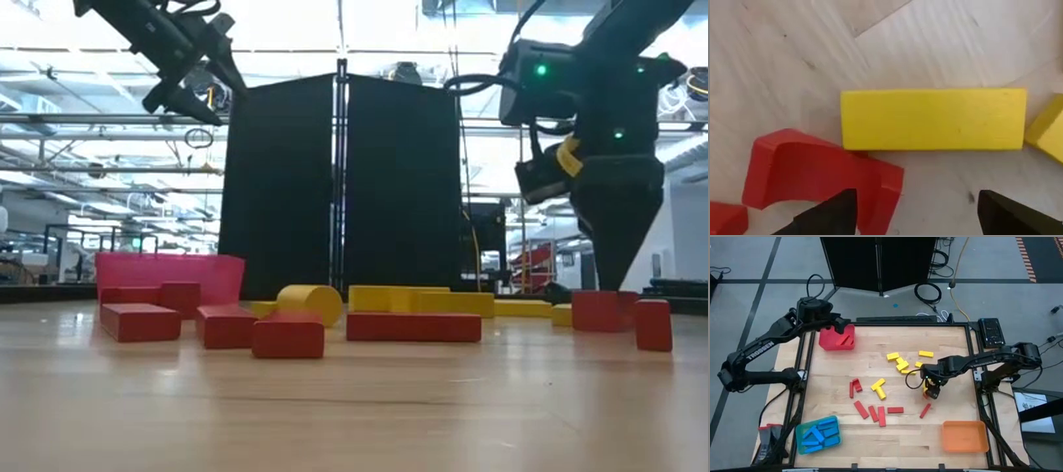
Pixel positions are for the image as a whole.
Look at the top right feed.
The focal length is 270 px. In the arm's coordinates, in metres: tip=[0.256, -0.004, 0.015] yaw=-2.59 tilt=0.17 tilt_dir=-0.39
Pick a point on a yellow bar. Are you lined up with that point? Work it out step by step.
Yellow bar: at (932, 120)
Where the gripper would land: (923, 179)
Gap right in the picture ≈ 0.004 m
Gap up in the picture ≈ 0.031 m
Picture right, in the arm's axes = (cos(yaw), sin(yaw)) = (cos(-2.59), sin(-2.59)) = (-0.852, -0.524)
Picture up, in the arm's axes = (-sin(yaw), cos(yaw)) = (0.524, -0.852)
Move = gap right * picture right + gap up * picture up = 0.004 * (-0.852, -0.524) + 0.031 * (0.524, -0.852) = (0.013, -0.029) m
New position = tip + move = (0.256, -0.004) + (0.013, -0.029) = (0.269, -0.033) m
Distance to move = sqrt(0.013^2 + (-0.029)^2) = 0.032 m
Lined up (within 0.02 m)? 0.032 >= 0.02, so no
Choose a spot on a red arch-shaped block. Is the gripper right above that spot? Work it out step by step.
Red arch-shaped block: at (822, 180)
Where the gripper would land: (923, 179)
Gap right in the picture ≈ -0.044 m
Gap up in the picture ≈ 0.003 m
Picture right, in the arm's axes = (cos(yaw), sin(yaw)) = (cos(-2.59), sin(-2.59)) = (-0.852, -0.524)
Picture up, in the arm's axes = (-sin(yaw), cos(yaw)) = (0.524, -0.852)
Move = gap right * picture right + gap up * picture up = -0.044 * (-0.852, -0.524) + 0.003 * (0.524, -0.852) = (0.039, 0.021) m
New position = tip + move = (0.256, -0.004) + (0.039, 0.021) = (0.295, 0.017) m
Distance to move = sqrt(0.039^2 + 0.021^2) = 0.044 m
Lined up (within 0.02 m)? 0.044 >= 0.02, so no
